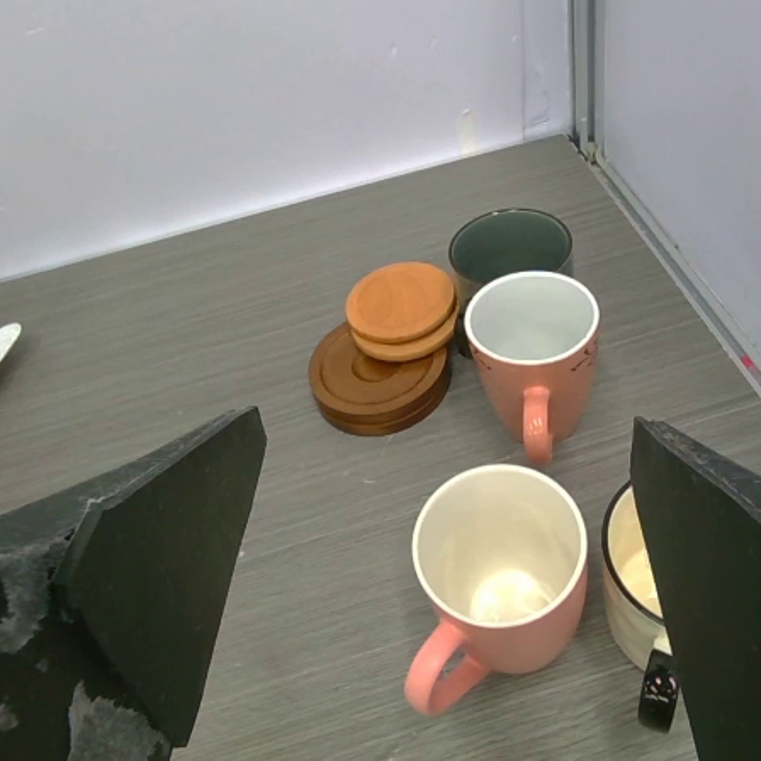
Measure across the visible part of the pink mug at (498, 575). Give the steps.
Real size ~ 9.8 cm
Endpoints: (493, 670), (504, 467)
Apparent size = sqrt((504 - 493)**2 + (670 - 467)**2) = 203 px
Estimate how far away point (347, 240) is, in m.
0.67
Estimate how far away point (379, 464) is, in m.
0.47
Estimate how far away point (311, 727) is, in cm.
36.0
